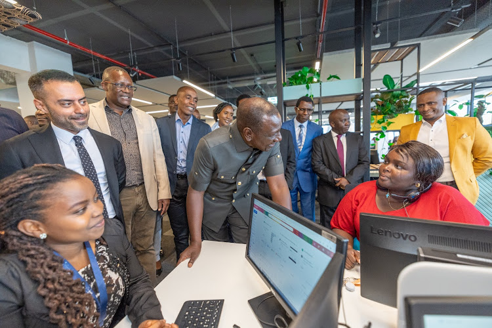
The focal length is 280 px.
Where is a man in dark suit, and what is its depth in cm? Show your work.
Location: (180, 159)
Opposite edges: (176, 257), (184, 86)
Size in pixels = sqrt((184 - 176)**2 + (257 - 86)**2) = 171 px
Actual size ~ 135.1 cm
Depth = focal length * actual size / size in pixels = 280 * 135.1 / 171 = 221.2 cm
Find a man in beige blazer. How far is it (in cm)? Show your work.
Location: (136, 161)
Opposite edges: (114, 66), (155, 283)
Size in pixels = sqrt((155 - 114)**2 + (283 - 66)**2) = 221 px
Actual size ~ 145.8 cm
Depth = focal length * actual size / size in pixels = 280 * 145.8 / 221 = 184.7 cm
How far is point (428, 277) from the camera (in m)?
0.693
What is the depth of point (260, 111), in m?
1.327
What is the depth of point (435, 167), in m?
1.289
